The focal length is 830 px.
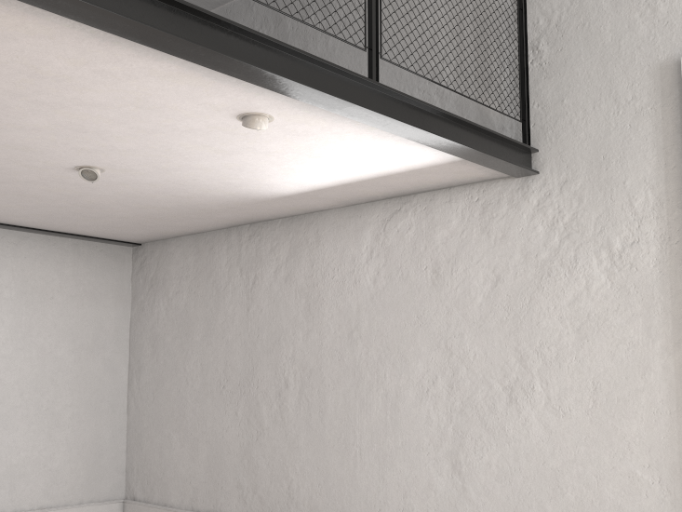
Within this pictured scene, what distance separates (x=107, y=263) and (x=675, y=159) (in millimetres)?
4951

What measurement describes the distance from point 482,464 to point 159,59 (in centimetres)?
315

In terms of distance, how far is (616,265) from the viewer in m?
4.63

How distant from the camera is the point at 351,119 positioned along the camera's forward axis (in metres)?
3.98

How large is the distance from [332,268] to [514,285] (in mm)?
1479

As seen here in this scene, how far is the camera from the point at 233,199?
5726mm

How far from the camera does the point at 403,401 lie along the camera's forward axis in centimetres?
546

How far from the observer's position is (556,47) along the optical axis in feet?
16.5

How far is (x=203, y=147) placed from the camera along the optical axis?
443 centimetres

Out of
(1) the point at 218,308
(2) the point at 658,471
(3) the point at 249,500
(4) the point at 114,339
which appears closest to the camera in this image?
(2) the point at 658,471

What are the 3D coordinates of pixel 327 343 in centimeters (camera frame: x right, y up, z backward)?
(-10, -64, -595)

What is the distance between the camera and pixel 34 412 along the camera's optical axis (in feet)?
22.2

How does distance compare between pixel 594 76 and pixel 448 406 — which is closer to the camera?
pixel 594 76

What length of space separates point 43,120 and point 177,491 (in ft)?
13.0

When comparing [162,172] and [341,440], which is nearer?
[162,172]

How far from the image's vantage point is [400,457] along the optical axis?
5425mm

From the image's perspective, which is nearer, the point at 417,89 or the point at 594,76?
the point at 594,76

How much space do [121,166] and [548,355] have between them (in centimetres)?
272

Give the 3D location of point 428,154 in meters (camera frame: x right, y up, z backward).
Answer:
(0.48, 0.56, -4.61)

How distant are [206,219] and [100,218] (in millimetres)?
828

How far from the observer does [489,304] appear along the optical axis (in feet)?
16.8

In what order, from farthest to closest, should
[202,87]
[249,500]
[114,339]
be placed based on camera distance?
[114,339], [249,500], [202,87]

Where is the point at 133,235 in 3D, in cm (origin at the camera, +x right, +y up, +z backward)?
(-181, 18, -712)
